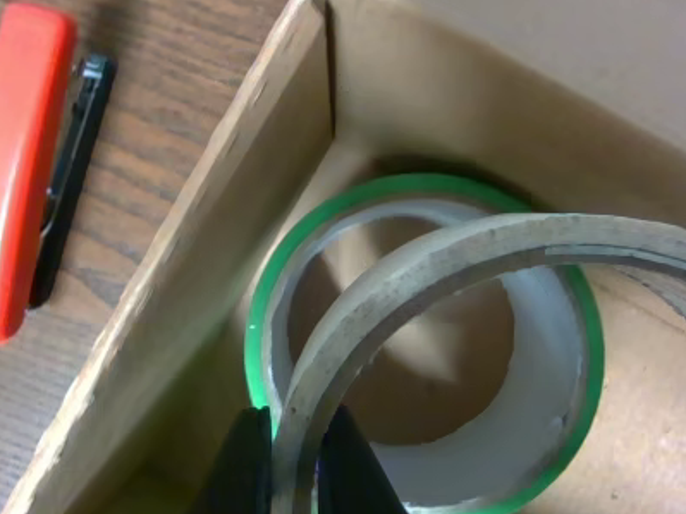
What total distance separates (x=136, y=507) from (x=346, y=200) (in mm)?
110

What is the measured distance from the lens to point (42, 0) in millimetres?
193

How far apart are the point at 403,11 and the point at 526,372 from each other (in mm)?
119

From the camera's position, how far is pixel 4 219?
0.15 metres

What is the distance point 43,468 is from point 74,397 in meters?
0.01

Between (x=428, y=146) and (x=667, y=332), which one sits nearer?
(x=428, y=146)

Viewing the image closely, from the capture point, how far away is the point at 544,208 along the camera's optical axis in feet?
0.48

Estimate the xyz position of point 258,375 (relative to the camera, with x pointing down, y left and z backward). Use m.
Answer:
(0.031, 0.022, -0.145)

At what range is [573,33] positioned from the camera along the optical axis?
10.3cm

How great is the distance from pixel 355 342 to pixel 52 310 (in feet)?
0.50

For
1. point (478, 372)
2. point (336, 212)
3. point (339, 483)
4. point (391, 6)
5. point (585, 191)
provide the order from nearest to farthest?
point (339, 483)
point (391, 6)
point (585, 191)
point (336, 212)
point (478, 372)

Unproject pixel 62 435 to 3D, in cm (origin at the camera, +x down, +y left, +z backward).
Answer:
(3.0, 4.7, -9.0)

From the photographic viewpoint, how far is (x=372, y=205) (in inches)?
5.87

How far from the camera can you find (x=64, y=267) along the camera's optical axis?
0.624ft

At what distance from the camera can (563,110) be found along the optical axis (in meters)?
0.10

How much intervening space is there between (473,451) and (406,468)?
0.02 m

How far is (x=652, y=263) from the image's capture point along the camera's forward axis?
0.08m

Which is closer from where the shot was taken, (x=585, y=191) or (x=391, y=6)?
(x=391, y=6)

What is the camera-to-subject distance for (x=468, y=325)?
19.0 centimetres

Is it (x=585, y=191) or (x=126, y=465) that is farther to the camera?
(x=126, y=465)

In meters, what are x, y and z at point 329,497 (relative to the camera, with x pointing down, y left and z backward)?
(0.028, 0.002, -0.065)

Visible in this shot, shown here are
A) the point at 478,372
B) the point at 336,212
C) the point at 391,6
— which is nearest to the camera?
the point at 391,6

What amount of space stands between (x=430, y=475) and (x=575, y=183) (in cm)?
8.9
